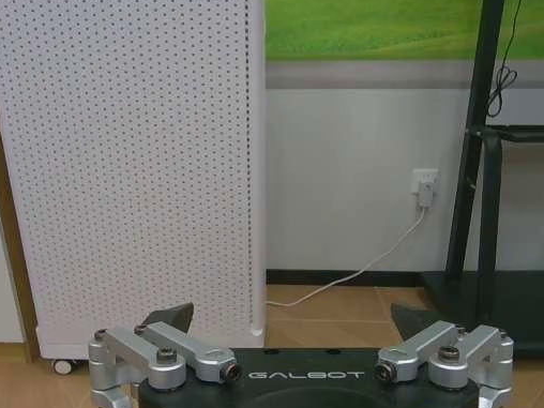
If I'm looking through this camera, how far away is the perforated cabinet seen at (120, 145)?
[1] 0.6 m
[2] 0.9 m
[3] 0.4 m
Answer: 2
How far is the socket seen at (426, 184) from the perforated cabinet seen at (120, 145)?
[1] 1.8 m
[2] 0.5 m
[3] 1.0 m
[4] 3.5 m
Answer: 3
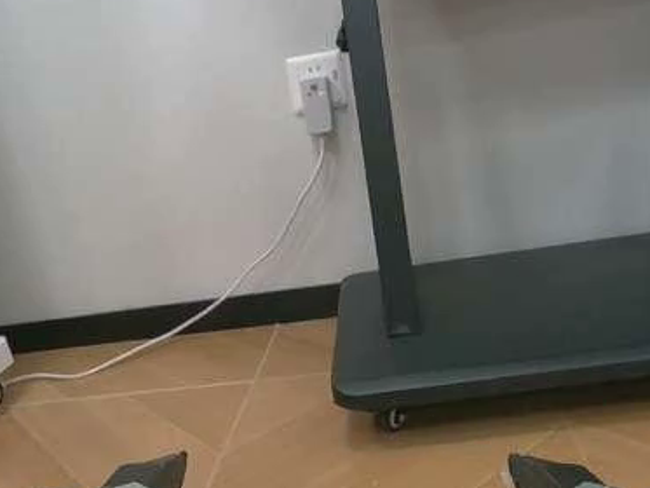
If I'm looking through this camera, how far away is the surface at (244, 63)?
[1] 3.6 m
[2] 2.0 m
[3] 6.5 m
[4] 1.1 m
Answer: 4
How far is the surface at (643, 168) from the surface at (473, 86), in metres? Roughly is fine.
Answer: 0.3 m
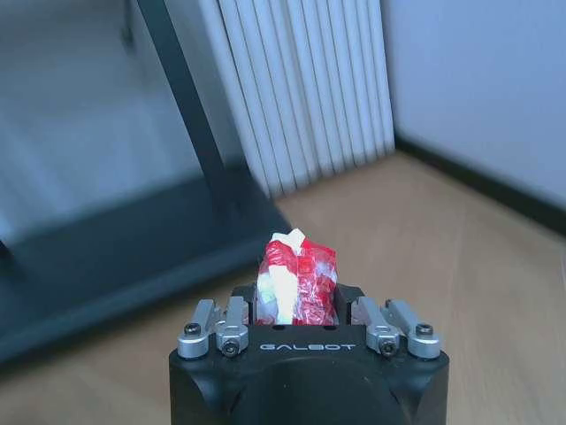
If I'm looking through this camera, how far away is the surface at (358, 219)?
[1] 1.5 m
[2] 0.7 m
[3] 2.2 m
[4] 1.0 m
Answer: 2
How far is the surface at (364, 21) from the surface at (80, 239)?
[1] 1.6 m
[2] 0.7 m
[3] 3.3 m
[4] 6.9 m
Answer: 2
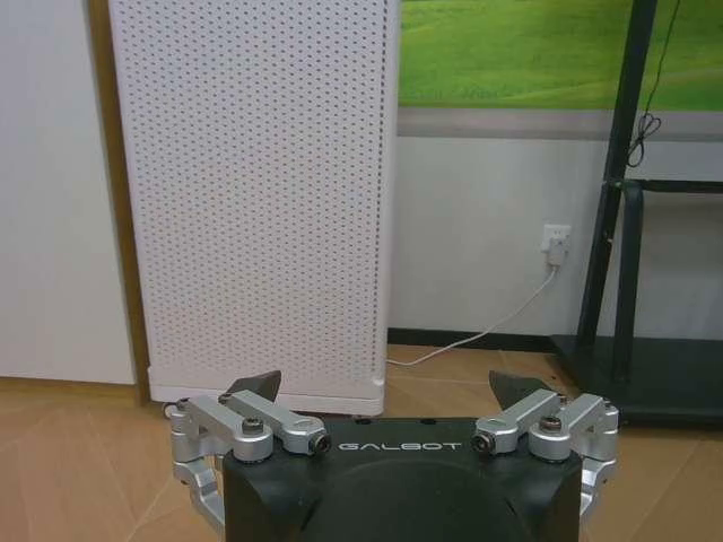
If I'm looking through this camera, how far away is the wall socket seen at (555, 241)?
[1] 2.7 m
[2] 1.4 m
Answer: 2
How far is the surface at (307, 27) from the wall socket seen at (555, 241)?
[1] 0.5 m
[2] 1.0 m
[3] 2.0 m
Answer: 2
